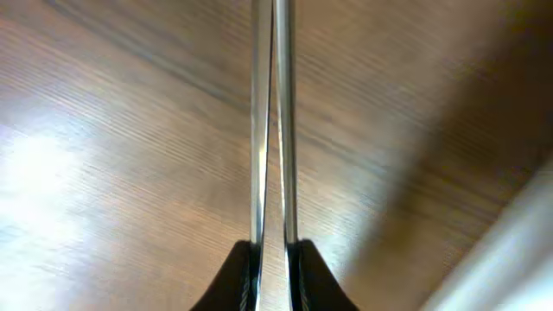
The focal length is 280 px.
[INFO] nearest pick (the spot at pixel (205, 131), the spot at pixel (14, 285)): spot at pixel (205, 131)
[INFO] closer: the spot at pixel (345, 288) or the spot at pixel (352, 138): spot at pixel (352, 138)
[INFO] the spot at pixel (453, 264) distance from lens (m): 0.151
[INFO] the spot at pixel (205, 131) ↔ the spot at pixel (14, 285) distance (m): 0.166
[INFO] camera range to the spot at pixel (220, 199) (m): 0.140
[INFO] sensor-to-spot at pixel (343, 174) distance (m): 0.131
